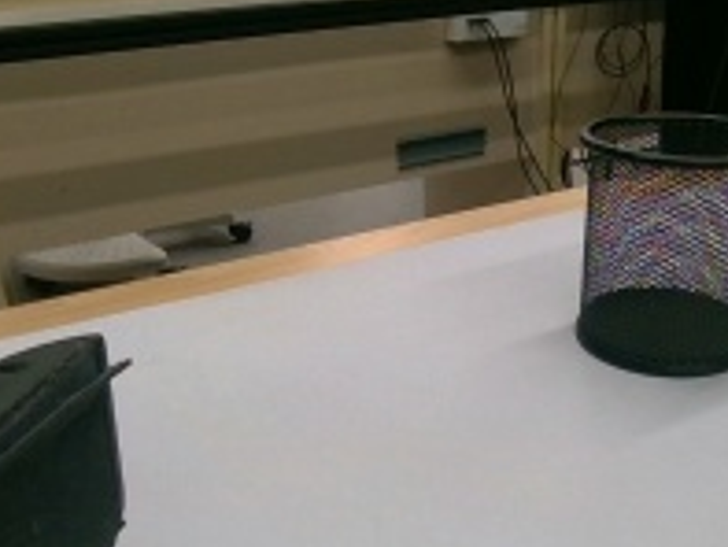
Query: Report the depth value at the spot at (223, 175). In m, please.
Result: Roughly 1.537 metres.
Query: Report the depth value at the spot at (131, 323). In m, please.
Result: Roughly 0.436 metres.
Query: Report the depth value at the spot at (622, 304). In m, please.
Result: Roughly 0.349 metres.
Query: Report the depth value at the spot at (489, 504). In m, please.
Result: Roughly 0.276 metres.
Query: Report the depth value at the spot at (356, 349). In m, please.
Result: Roughly 0.391 metres.
